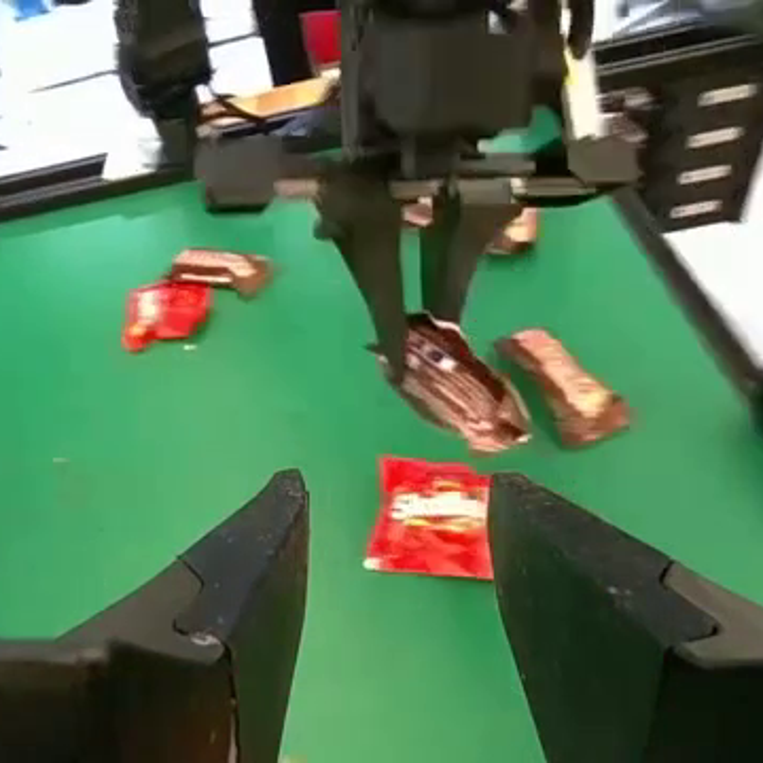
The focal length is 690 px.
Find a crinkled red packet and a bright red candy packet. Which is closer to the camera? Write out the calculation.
Crinkled red packet: at (168, 306), depth ~ 54.7 cm
Bright red candy packet: at (427, 541), depth ~ 37.0 cm
Comparison: 37.0 < 54.7
Answer: bright red candy packet
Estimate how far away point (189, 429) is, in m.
0.467
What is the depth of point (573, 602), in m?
0.074
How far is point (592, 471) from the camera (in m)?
0.387
